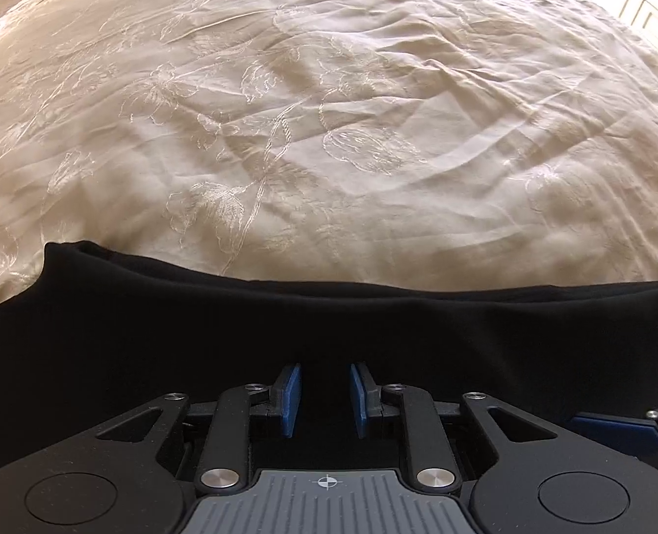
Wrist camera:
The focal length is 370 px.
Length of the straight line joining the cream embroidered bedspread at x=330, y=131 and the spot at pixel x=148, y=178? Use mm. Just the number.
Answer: 120
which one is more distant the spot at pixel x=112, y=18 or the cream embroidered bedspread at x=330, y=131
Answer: spot at pixel x=112, y=18
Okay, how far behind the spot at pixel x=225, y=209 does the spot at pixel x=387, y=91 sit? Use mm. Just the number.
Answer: 44
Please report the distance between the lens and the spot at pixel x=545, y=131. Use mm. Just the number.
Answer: 231
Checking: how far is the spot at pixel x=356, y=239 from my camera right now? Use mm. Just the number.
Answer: 189
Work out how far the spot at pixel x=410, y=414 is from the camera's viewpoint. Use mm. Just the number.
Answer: 84
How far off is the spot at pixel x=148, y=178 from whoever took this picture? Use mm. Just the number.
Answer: 205
